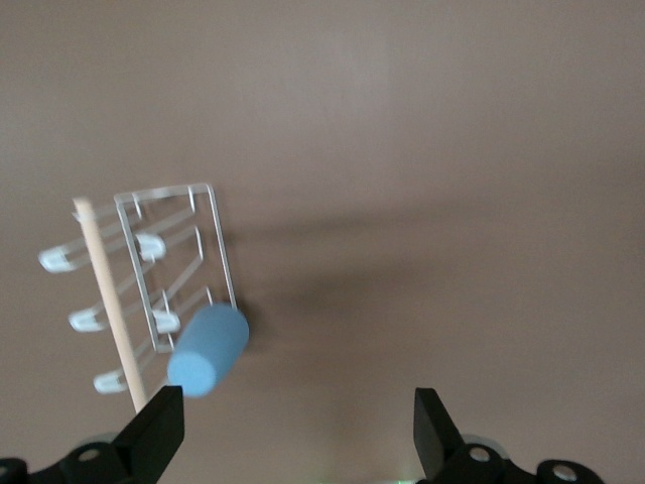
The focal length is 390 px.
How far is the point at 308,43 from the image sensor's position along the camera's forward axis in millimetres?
461

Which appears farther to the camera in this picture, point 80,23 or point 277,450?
point 277,450

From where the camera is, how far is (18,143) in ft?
1.663

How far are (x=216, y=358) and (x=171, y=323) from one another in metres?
0.066

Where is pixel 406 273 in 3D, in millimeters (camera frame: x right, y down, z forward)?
(110, 37, 533)

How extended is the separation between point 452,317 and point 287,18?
1.437 feet

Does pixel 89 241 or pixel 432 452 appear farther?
pixel 89 241

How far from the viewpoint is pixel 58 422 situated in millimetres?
627

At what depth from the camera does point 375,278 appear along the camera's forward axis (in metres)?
0.537

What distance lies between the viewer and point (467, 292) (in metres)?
0.537

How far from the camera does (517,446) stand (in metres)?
0.600

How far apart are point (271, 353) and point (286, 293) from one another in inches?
3.86

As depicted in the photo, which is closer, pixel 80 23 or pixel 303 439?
pixel 80 23

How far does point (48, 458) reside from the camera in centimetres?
64.7

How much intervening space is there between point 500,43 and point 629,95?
0.550ft

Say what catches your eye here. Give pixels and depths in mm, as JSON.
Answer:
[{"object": "rack", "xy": [172, 257], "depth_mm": 541}, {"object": "cup", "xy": [209, 349], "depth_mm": 432}]

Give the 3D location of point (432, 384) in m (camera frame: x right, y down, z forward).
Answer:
(0.159, 0.205, 0.577)

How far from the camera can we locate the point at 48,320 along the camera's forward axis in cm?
57.6
